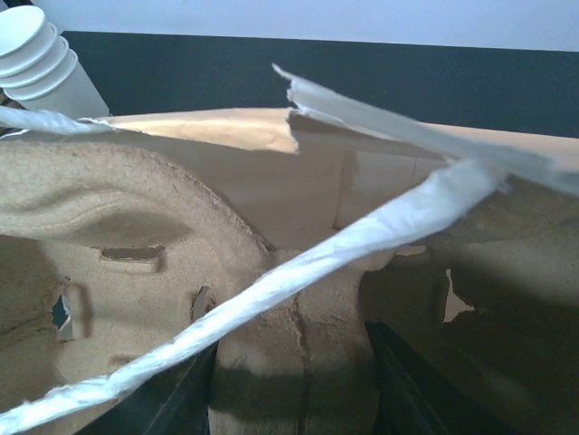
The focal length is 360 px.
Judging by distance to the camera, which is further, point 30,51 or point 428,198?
point 30,51

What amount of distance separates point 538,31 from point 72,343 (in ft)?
1.759

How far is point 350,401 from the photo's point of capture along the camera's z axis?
0.074m

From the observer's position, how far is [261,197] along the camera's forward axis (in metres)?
0.089

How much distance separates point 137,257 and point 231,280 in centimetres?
4.8

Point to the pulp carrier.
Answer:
(135,245)

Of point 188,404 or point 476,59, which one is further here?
point 476,59

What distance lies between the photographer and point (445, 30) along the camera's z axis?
0.443 meters

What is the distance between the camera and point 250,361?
76mm

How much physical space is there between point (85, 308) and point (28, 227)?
0.043m

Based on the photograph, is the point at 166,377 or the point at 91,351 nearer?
the point at 166,377

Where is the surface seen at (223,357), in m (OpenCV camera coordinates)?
(-0.014, 0.031, 0.080)

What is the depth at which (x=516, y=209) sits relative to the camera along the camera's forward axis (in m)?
0.083

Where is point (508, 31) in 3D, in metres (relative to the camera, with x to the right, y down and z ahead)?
(0.267, -0.224, 0.420)

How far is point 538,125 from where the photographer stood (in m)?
0.371

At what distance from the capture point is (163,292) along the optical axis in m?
0.117

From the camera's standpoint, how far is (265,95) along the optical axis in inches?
18.69

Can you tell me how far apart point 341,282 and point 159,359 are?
4.3 centimetres
